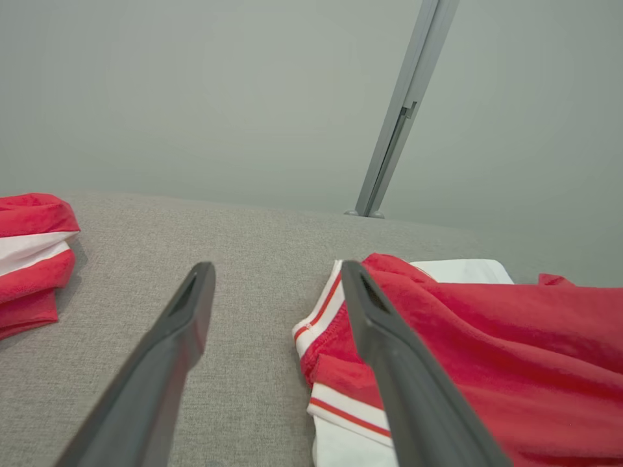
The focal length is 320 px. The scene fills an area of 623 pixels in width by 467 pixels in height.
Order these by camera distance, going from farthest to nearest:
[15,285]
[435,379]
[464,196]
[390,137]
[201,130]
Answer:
[464,196], [390,137], [201,130], [15,285], [435,379]

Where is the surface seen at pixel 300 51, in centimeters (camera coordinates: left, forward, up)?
(2.0, 59.1, 34.0)

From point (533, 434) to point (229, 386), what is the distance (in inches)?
7.45

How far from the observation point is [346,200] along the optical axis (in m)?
0.79

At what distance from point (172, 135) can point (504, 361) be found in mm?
643

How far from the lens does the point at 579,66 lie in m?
0.69

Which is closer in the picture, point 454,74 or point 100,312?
point 100,312

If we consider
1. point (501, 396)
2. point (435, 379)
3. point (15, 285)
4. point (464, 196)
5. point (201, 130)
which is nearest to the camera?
point (435, 379)

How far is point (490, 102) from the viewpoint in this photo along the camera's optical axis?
71.4 centimetres

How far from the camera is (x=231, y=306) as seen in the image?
260mm

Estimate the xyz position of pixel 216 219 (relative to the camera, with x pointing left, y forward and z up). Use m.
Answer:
(0.116, 0.385, 0.016)

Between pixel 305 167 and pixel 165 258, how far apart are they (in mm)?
474

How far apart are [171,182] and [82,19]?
32.8cm

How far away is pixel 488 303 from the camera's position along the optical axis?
0.27 metres

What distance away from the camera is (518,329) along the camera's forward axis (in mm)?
256

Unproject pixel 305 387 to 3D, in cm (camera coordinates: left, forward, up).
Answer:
(0.4, 21.6, -10.3)

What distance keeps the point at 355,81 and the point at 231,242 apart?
0.47 meters

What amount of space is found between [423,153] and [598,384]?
60.5cm

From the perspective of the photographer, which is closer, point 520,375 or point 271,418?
point 271,418

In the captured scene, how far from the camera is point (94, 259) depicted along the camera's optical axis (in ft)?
0.90

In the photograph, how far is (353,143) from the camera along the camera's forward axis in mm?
709

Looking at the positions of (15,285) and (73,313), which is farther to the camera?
(73,313)

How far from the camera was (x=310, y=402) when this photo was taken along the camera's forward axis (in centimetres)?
18.2
